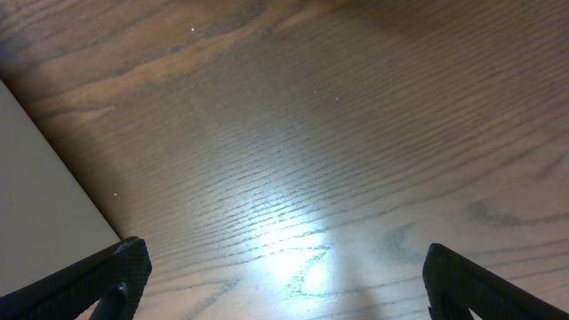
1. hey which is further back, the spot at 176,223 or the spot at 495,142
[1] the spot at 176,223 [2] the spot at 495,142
1
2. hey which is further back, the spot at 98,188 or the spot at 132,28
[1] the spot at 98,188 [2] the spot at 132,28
1
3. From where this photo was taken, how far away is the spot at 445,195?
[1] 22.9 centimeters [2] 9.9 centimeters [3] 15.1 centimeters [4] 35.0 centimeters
1
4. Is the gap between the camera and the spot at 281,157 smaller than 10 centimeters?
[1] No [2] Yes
1
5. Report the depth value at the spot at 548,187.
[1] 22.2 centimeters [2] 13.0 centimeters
1
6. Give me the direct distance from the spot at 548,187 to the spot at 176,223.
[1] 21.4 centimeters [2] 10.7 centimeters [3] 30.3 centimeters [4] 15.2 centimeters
3
